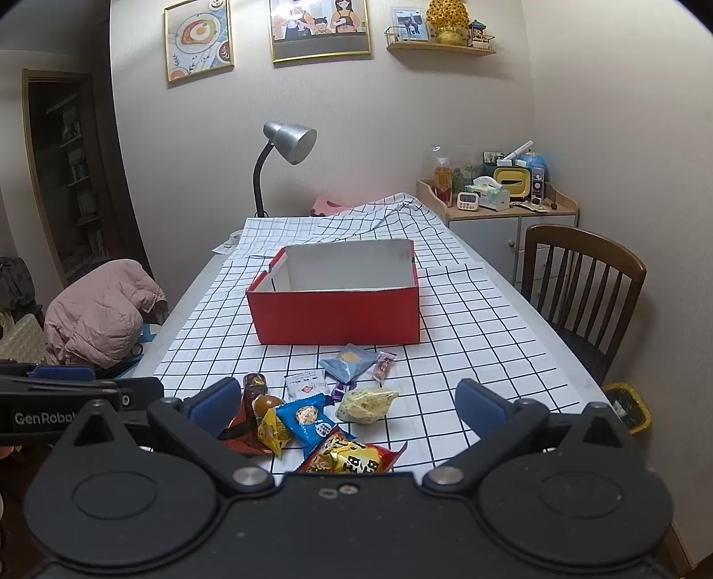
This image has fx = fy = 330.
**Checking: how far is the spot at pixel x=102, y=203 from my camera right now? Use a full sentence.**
The distance from the camera to the spot at pixel x=102, y=203 comes out to 2.244 m.

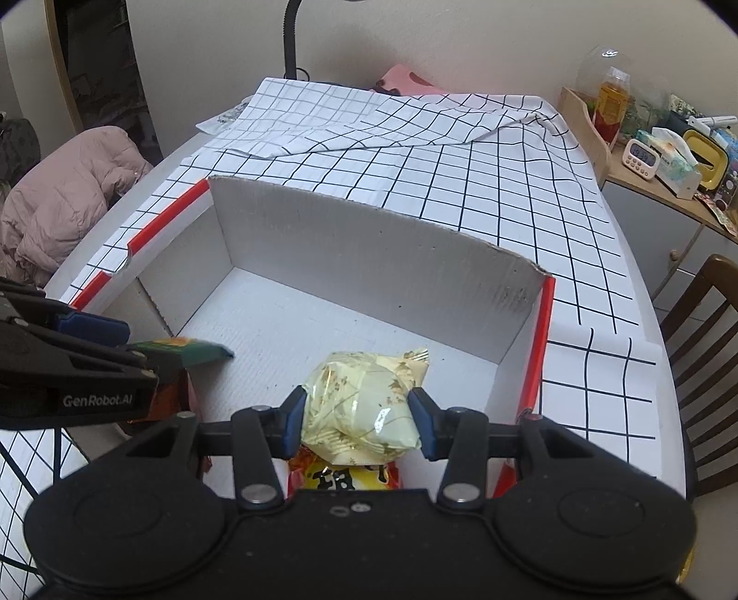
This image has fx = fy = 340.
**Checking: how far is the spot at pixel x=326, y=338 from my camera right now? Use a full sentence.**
The distance from the camera to the spot at pixel x=326, y=338 comes out to 0.289 m.

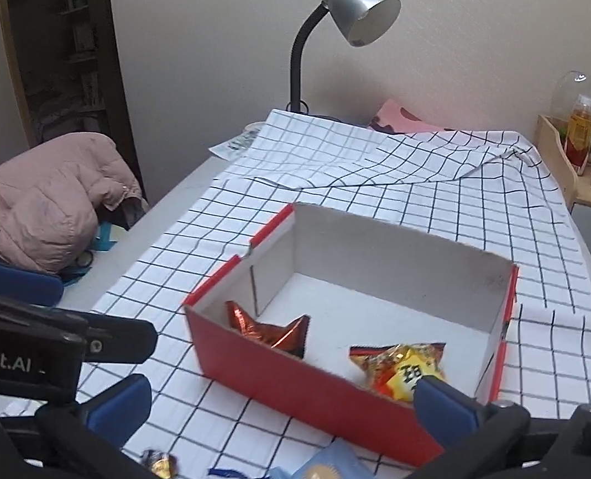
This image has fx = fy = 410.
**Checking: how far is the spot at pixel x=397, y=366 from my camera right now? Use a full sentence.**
The distance from the camera to the spot at pixel x=397, y=366 comes out to 0.350 m.

